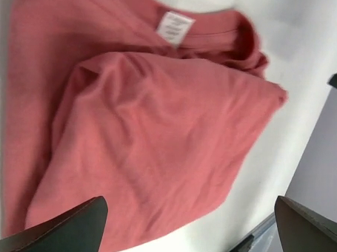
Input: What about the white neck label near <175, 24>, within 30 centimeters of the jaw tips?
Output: yep
